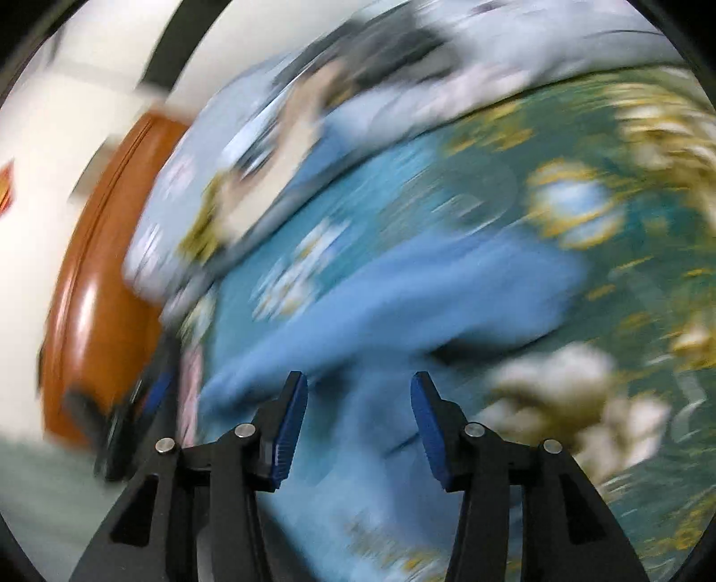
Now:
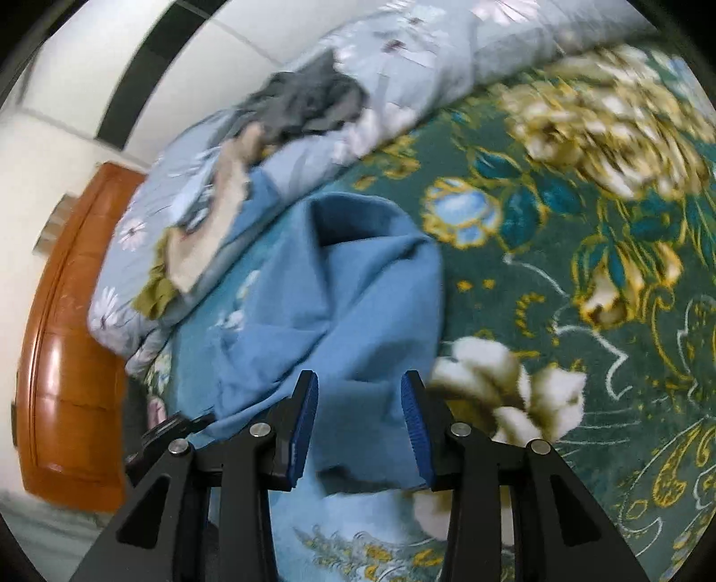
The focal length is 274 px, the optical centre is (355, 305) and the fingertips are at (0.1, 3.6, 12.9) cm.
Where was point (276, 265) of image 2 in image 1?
[345, 222]
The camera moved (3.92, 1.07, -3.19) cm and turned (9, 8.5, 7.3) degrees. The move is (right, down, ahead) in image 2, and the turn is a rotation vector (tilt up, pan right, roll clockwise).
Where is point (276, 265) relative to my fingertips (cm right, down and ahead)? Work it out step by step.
Same point in image 1: (345, 222)
Lens distortion: too large to triangulate
Depth by eye ~ 27.3 cm
Right of the camera ~ -8.2 cm
Down from the camera ~ -4.1 cm
Offset = (right, down, depth) - fingertips = (-8.2, -4.1, 27.3) - (0.1, 3.6, 12.9) = (-8.3, -7.7, 14.4) cm
Is that point where the fingertips would close? no
